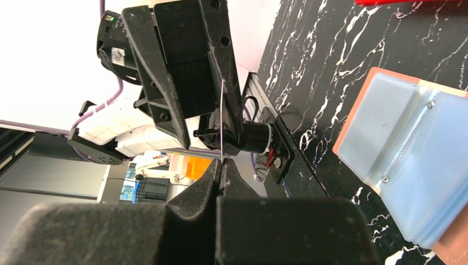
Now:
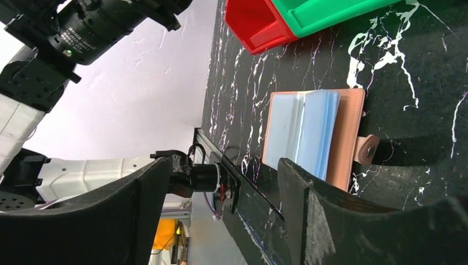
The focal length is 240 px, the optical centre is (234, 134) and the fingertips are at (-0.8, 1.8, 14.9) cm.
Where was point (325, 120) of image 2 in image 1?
out of view
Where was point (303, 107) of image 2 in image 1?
[426, 107]
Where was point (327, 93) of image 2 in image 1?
out of view
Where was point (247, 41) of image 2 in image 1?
out of view
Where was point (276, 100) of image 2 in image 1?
[379, 82]
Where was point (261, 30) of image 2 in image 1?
out of view
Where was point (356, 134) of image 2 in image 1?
out of view
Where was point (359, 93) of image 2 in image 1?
out of view
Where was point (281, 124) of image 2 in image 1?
[379, 120]
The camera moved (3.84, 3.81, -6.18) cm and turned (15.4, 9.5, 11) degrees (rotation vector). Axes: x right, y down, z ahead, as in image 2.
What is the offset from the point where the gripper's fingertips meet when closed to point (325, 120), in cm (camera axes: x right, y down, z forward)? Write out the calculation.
Same point in image 1: out of view, so can't triangulate
Depth by eye ~ 20.7 cm
Right of the camera = (x - centre x) * depth / focal length = (325 - 234) * 20.7 / 240 = 7.8 cm
Down from the camera = (y - centre y) * depth / focal length = (120 - 134) * 20.7 / 240 = -1.2 cm
From the fingertips = (right, down, depth) - fingertips = (7.8, -1.2, 20.7) - (-0.8, 1.8, 14.9) = (8.6, -3.0, 5.8) cm
Between the fingers? no
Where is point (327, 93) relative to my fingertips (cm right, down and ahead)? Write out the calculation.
Same point in image 1: out of view, so can't triangulate
Depth by eye ~ 20.6 cm
Right of the camera = (x - centre x) * depth / focal length = (327 - 234) * 20.6 / 240 = 8.0 cm
Down from the camera = (y - centre y) * depth / focal length = (93 - 134) * 20.6 / 240 = -3.5 cm
From the fingertips = (right, down, depth) - fingertips = (8.0, -3.5, 20.6) - (-0.8, 1.8, 14.9) = (8.8, -5.3, 5.7) cm
Between the fingers? no
